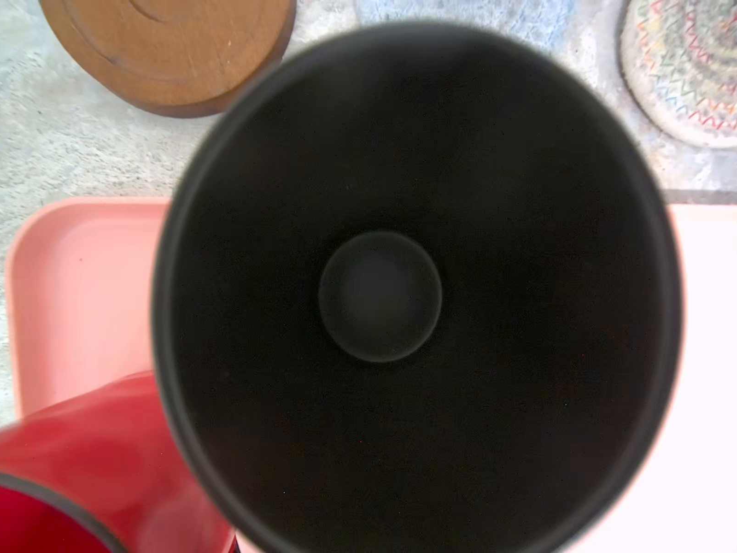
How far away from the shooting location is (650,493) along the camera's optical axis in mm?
166

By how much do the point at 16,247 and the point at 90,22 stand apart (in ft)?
0.317

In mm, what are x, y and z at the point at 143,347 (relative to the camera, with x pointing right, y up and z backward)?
(-110, -33, -148)

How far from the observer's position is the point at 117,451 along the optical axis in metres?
0.083

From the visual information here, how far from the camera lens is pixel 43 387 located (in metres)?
0.140

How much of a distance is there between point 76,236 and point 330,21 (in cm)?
15.2

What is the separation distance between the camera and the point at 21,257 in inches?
5.30

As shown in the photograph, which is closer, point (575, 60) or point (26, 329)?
point (26, 329)

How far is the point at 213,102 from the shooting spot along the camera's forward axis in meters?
0.145

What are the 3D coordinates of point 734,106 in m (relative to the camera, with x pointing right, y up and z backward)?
(0.179, 0.078, -0.160)

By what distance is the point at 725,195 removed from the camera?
0.168 metres

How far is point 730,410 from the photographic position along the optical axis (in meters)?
0.168

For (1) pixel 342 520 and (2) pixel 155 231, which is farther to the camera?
(2) pixel 155 231

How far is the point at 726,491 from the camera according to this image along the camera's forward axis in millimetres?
169

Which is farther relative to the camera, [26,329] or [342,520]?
[26,329]

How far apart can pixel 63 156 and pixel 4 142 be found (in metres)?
0.027

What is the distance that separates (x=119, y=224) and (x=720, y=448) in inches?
12.99

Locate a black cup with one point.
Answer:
[414,287]
